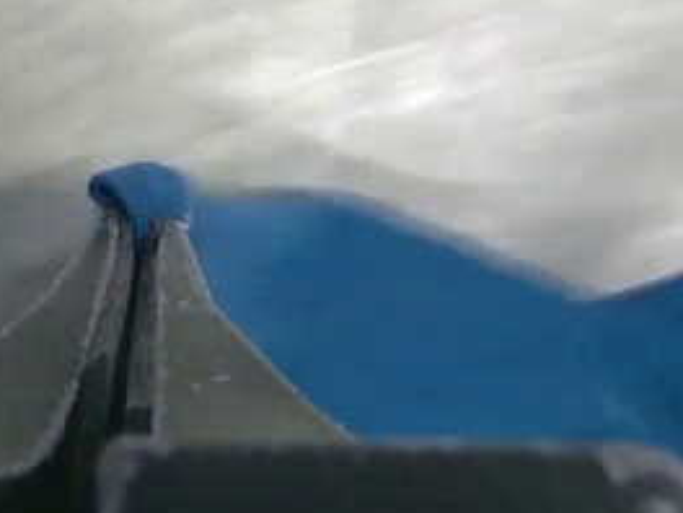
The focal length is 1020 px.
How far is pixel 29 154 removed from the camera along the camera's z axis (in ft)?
1.230

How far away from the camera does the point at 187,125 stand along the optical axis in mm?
425

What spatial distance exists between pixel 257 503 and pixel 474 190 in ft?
1.758

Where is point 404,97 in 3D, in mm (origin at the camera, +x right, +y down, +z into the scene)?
(31, -81, 517)

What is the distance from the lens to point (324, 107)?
0.479 metres

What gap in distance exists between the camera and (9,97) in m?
0.366

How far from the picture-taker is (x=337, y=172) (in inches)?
19.26

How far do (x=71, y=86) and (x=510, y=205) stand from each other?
0.285 metres

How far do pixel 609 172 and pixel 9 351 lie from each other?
59.3cm

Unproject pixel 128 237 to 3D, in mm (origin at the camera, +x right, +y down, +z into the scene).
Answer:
(-28, -2, 133)

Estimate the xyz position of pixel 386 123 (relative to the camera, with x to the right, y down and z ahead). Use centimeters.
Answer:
(2.2, -6.7, 51.0)

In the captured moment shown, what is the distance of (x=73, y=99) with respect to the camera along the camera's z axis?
1.265 ft

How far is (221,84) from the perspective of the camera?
0.436 metres

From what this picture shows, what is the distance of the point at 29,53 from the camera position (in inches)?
14.54

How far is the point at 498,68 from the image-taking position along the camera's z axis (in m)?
0.566
